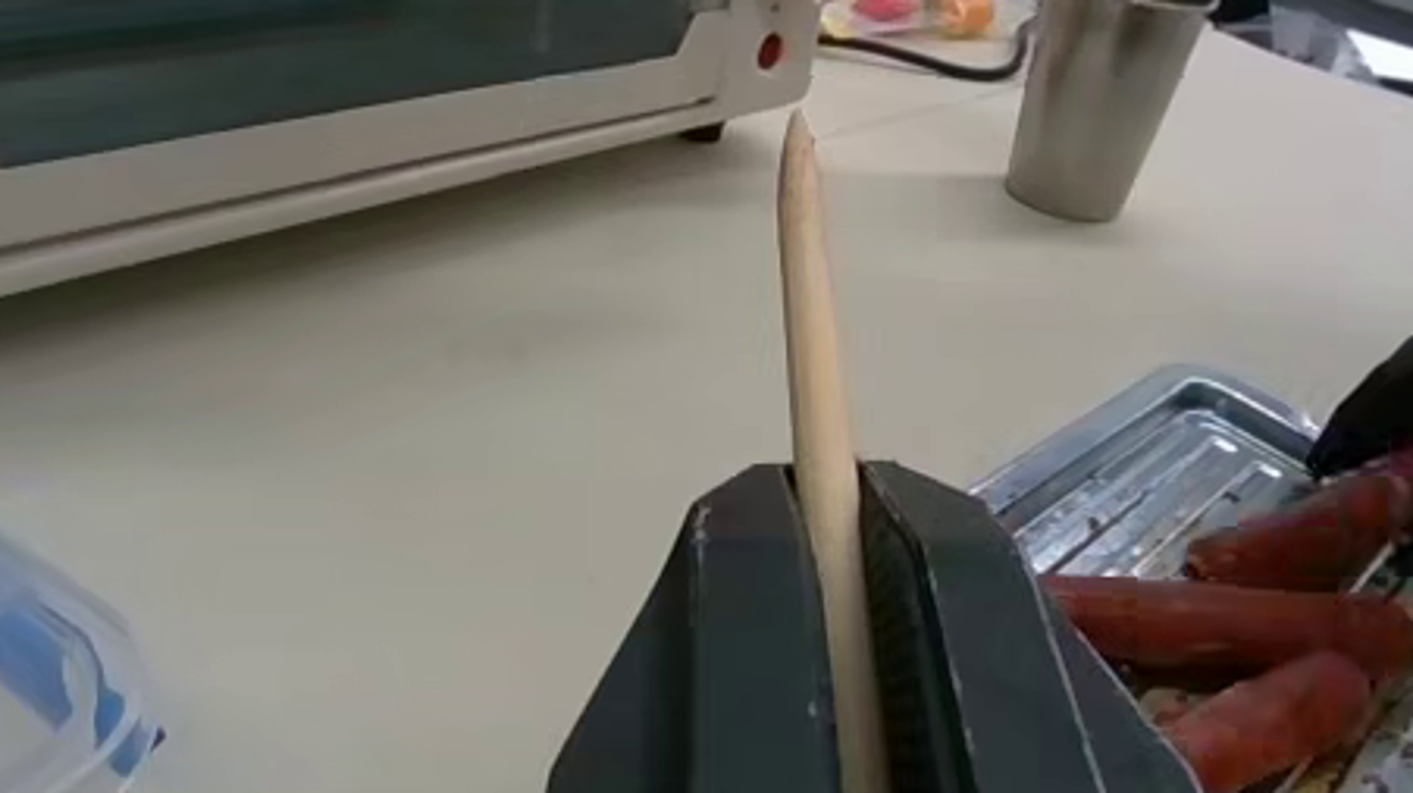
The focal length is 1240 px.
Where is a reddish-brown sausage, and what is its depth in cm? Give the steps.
Position in the image: (1163, 628)
Endpoints: (1228, 667), (1232, 586)
Size in pixels = √((1232 − 1228)² + (667 − 586)²) = 81 px
Physical size ≈ 1.7 cm
Depth = focal length × physical size / size in pixels = 1240 × 1.7 / 81 = 26.0 cm
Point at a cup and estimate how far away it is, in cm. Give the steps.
Position in the image: (1116, 32)
Endpoints: (1034, 59), (1159, 117)
Size in pixels = √((1159 − 1034)² + (117 − 59)²) = 138 px
Physical size ≈ 5.4 cm
Depth = focal length × physical size / size in pixels = 1240 × 5.4 / 138 = 48.5 cm
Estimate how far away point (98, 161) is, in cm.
30.6
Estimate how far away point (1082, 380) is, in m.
0.39
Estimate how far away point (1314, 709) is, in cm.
24.7
